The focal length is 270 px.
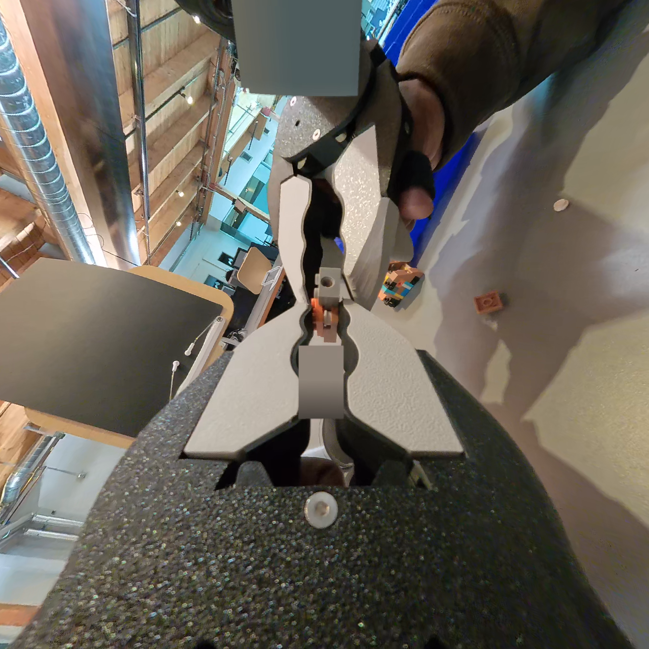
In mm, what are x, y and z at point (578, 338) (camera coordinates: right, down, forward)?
(133, 8, 143)

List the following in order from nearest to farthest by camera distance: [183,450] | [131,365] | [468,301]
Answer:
[183,450] < [468,301] < [131,365]

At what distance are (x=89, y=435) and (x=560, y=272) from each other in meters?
0.640

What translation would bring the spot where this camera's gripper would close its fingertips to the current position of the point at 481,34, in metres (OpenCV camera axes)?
(0.101, -0.175, 0.029)

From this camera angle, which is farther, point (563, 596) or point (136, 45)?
point (136, 45)

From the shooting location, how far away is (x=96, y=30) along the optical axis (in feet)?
5.788

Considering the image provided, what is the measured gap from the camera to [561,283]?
16.3cm

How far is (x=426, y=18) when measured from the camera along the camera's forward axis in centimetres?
18.2

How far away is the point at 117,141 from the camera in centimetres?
245.0

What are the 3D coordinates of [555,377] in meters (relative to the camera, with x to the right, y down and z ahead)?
(0.122, 0.028, 0.144)

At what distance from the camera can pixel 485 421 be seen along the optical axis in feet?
0.231

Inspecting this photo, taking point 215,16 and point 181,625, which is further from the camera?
point 215,16

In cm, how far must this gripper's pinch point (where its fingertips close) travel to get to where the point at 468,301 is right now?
13.9

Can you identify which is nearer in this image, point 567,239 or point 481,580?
point 481,580

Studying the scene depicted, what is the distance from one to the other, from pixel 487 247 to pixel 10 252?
491.0 cm

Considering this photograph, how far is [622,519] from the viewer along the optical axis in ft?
0.341

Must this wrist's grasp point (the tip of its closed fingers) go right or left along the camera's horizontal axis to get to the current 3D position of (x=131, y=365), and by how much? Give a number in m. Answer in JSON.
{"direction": "left", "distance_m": 0.356}

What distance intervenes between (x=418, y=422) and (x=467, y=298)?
18.5 centimetres

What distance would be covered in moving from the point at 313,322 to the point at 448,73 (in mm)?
189

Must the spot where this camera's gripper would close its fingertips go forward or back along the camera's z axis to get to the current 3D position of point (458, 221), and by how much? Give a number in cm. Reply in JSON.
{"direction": "forward", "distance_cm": 13.7}

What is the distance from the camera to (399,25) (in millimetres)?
515

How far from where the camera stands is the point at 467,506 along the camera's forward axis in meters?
0.053

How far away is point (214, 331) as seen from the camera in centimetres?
55.9

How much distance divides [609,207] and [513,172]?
0.349ft

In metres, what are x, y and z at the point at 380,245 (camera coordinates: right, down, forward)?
(0.027, -0.038, 0.130)

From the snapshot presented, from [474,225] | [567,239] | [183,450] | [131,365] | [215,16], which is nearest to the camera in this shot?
[183,450]

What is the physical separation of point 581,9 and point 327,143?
206 mm
